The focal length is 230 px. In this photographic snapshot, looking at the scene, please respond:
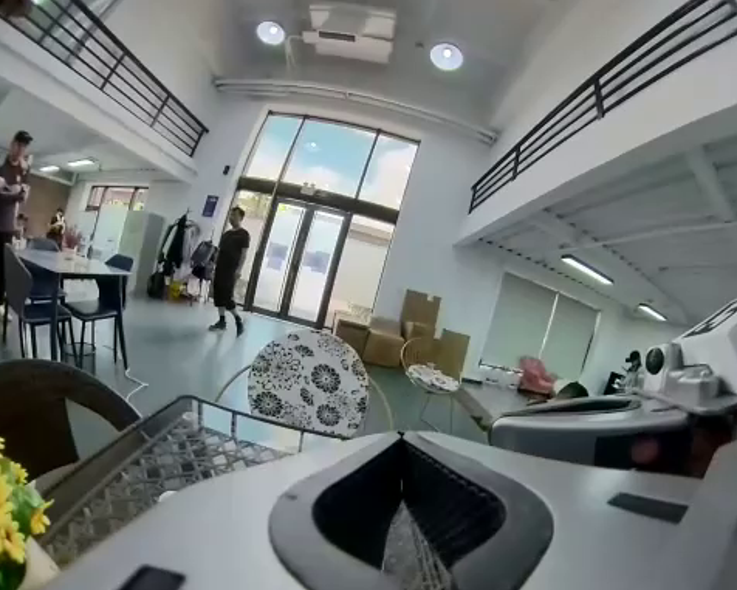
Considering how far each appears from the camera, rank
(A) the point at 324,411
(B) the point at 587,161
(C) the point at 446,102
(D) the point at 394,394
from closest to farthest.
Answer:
(A) the point at 324,411 < (B) the point at 587,161 < (D) the point at 394,394 < (C) the point at 446,102

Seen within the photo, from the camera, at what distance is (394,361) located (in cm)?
315.3

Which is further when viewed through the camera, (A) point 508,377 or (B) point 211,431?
(A) point 508,377

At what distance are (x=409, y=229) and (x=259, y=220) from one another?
110.55 inches

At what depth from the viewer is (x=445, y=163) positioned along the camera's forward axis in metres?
4.053

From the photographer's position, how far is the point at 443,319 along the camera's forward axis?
4001 mm

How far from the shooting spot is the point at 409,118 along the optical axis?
159.60 inches

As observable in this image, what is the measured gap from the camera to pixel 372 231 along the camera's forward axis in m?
4.280

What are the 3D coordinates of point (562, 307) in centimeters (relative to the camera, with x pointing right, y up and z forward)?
(412.8, -18.3, 400.0)

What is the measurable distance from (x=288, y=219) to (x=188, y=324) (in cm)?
254.3

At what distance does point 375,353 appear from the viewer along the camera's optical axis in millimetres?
3090

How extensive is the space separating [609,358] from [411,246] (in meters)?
5.597

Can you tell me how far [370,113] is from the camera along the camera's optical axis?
4077mm

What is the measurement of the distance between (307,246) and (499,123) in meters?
4.346

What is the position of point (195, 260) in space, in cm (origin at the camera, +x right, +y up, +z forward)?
(-293.7, 62.2, 359.7)

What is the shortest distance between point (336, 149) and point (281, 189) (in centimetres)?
132.5

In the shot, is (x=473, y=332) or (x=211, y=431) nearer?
(x=211, y=431)

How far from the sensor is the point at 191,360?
1.886 metres

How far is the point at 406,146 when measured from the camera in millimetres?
4248

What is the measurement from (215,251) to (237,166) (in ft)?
5.498

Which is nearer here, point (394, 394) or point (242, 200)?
point (394, 394)

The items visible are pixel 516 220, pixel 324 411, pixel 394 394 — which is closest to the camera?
pixel 324 411

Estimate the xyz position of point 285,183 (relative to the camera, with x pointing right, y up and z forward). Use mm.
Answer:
(-1615, 2153, 4296)
